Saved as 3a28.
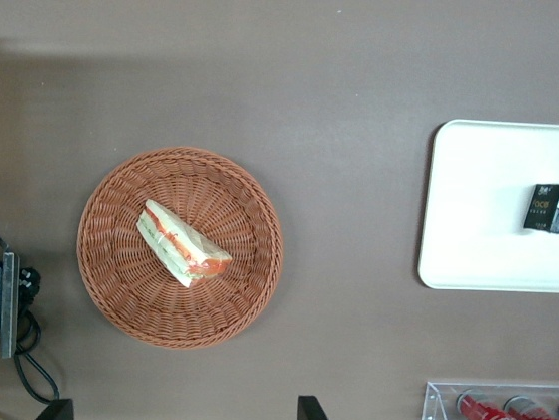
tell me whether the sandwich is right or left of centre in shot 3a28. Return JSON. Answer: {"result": "left"}
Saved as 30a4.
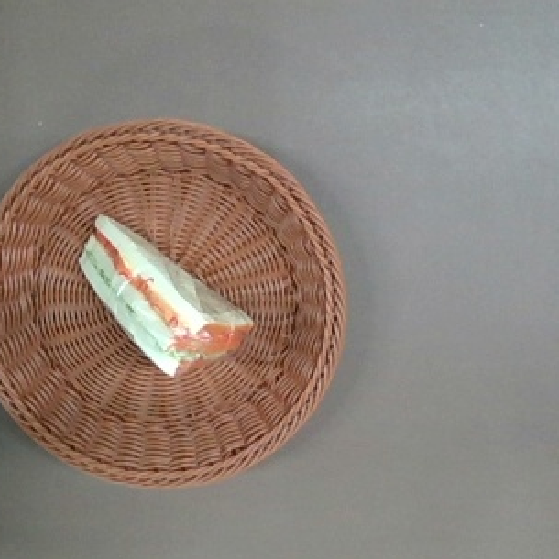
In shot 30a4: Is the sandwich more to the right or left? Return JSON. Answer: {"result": "left"}
